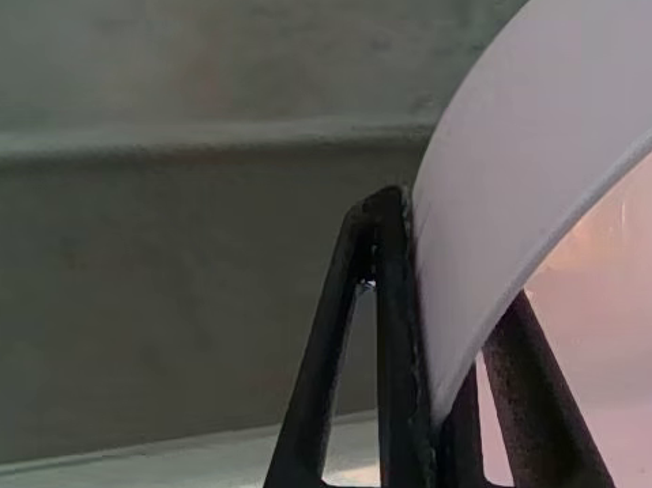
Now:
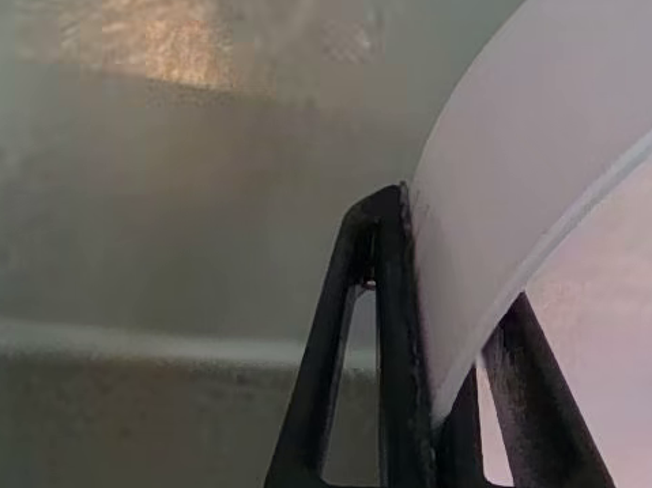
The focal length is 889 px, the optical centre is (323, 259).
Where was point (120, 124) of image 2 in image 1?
out of view
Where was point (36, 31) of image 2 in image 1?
out of view
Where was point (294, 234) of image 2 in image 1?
[382, 12]
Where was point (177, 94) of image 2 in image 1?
out of view
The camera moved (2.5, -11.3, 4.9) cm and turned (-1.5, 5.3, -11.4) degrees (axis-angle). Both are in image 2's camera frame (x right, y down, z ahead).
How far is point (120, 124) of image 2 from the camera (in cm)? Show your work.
Match in image 1: out of view, so can't triangulate
Depth by eye ≈ 32.2 cm
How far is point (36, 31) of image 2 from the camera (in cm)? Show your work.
Match in image 1: out of view, so can't triangulate
Depth by eye ≈ 29.8 cm
